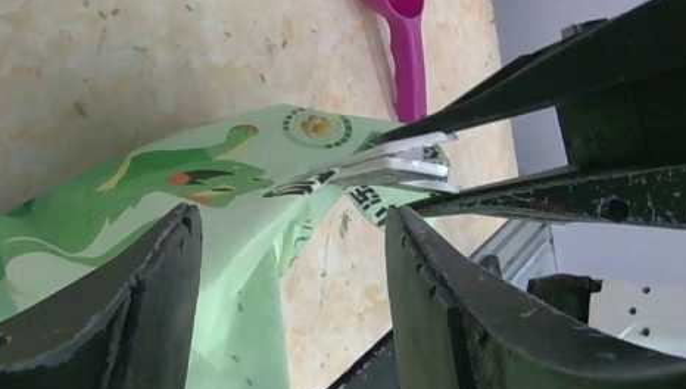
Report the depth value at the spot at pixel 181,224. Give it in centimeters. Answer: 12.7
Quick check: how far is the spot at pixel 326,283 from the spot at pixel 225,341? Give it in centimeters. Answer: 32.0
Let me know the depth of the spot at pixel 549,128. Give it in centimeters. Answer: 89.5
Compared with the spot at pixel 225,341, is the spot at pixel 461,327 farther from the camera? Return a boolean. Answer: false
